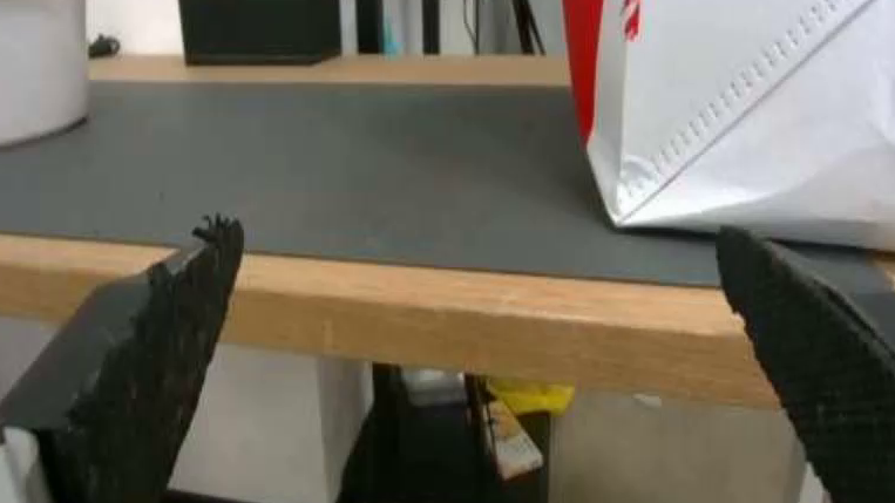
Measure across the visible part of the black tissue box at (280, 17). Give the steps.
Physical size: about 22.2 cm
Endpoints: (181, 22), (339, 15)
Size in pixels = sqrt((339 - 181)^2 + (22 - 15)^2) = 158 px
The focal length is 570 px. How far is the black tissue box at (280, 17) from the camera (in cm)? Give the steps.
Distance = focal length * physical size / size in pixels = 570 * 22.2 / 158 = 80.1 cm
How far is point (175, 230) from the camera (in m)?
0.283
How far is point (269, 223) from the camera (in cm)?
28.7
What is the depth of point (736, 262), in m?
0.119
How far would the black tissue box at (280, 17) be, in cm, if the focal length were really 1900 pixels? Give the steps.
Distance = focal length * physical size / size in pixels = 1900 * 22.2 / 158 = 267.0 cm
